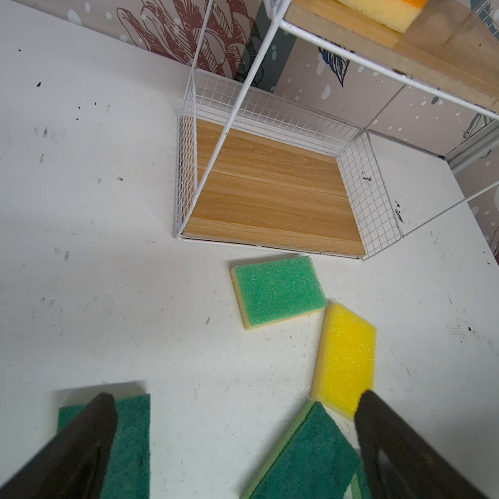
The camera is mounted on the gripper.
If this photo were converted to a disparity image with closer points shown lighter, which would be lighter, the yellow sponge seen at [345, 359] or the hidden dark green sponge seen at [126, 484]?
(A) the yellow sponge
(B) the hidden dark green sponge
(B) the hidden dark green sponge
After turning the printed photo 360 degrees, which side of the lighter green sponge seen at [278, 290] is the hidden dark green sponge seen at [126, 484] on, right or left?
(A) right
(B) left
(B) left
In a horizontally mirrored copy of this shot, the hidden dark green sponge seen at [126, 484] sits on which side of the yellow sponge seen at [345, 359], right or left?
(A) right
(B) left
(A) right
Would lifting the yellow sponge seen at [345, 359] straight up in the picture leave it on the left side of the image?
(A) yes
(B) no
(B) no
